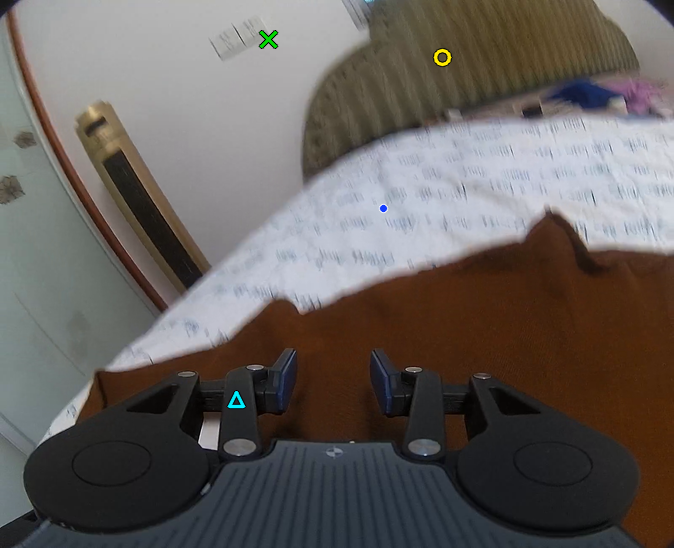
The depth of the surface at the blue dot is 15.4 inches.
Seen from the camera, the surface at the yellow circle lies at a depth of 31.6 inches.
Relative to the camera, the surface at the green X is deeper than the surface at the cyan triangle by 26.7 inches.
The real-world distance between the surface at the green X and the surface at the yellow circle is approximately 22.4 inches.
